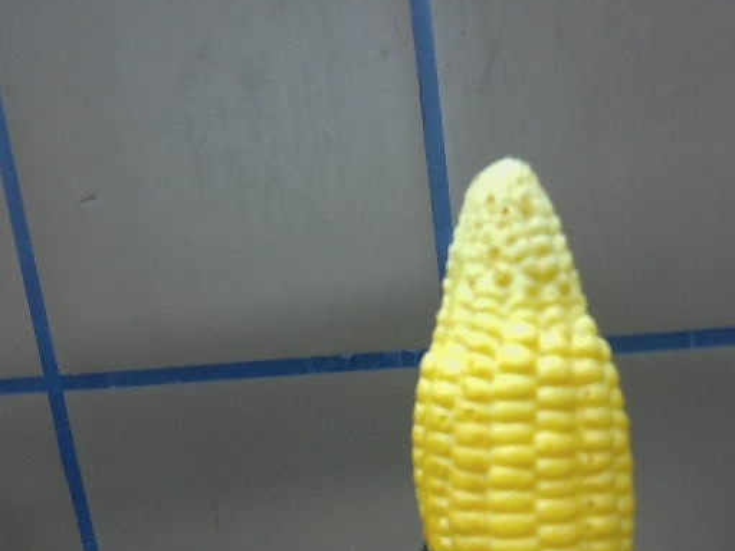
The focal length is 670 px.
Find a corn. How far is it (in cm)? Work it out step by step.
Location: (522, 462)
Edges: (414, 410), (623, 410)
Size in the image = 623 - 414 = 209 px
Physical size: about 3.8 cm
Distance from the camera = focal length * physical size / size in the image = 670 * 3.8 / 209 = 12.2 cm
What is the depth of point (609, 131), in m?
0.317
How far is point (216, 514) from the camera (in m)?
0.379
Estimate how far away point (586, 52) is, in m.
0.312
